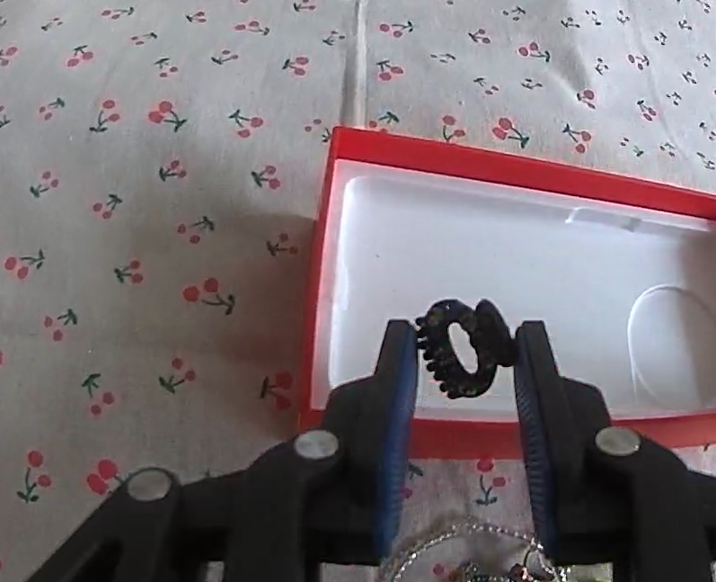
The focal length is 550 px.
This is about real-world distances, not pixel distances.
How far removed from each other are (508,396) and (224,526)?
108mm

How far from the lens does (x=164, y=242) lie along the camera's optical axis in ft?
0.66

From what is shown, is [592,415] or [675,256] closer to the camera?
[592,415]

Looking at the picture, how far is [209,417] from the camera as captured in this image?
0.575ft

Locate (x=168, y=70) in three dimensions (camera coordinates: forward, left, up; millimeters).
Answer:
(230, 91, 96)

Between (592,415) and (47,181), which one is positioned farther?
(47,181)

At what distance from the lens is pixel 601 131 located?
0.812ft

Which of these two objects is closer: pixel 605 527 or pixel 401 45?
pixel 605 527

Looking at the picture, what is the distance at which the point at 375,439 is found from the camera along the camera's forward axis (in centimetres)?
8.1

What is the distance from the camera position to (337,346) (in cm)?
15.7

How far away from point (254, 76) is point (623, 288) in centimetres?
18.2

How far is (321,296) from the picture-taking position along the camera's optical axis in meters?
0.16

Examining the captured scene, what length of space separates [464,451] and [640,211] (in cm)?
11.2

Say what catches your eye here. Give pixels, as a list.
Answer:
- black hair tie (466, 355)

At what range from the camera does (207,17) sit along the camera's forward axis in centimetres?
25.7

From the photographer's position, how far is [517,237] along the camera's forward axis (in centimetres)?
18.5

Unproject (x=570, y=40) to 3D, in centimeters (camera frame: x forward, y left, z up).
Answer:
(27.4, -11.8, 14.2)

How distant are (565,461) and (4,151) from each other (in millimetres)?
243
